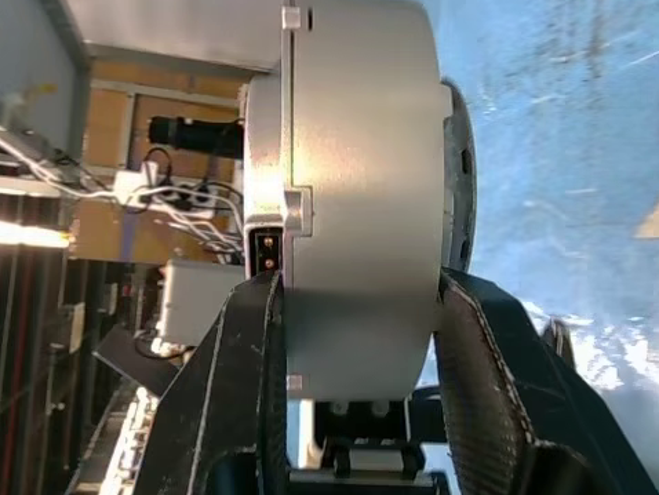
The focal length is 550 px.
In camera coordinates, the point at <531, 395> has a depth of 6.6 centimeters.
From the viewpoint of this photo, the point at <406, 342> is 9.7 centimeters away.
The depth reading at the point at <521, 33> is 28.6 centimeters.
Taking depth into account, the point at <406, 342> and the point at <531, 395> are 3.2 centimeters apart.
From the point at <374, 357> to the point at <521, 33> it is 24.6 centimeters.
